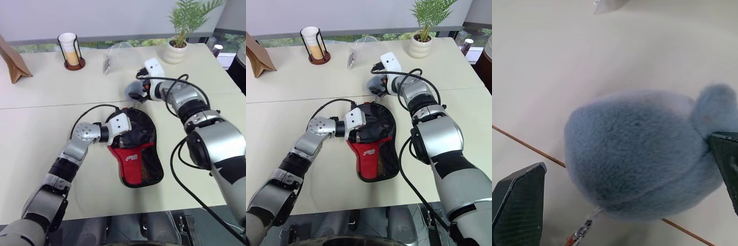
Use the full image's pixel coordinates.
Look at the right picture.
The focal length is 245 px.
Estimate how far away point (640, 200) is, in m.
0.098
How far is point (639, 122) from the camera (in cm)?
9.9
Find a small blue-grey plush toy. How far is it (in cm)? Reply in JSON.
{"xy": [643, 154], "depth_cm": 9.6}
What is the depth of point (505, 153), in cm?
17.6
